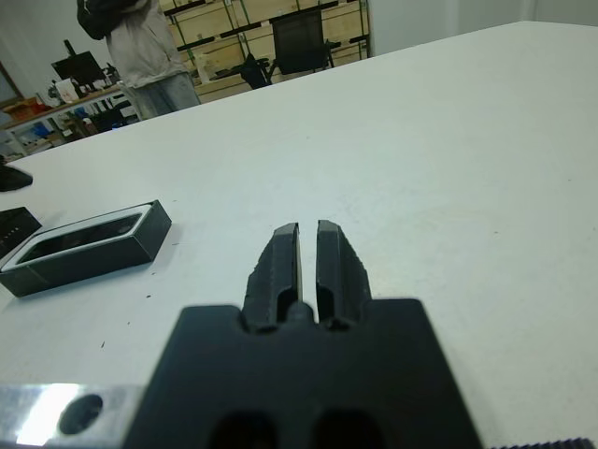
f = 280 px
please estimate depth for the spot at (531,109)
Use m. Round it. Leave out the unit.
0.26
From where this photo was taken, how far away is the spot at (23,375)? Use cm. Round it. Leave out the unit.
13
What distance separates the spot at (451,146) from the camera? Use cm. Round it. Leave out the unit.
24
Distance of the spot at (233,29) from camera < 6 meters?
yes
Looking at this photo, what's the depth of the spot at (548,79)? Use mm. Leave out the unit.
316
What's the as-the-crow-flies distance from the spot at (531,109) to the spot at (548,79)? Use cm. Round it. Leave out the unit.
11
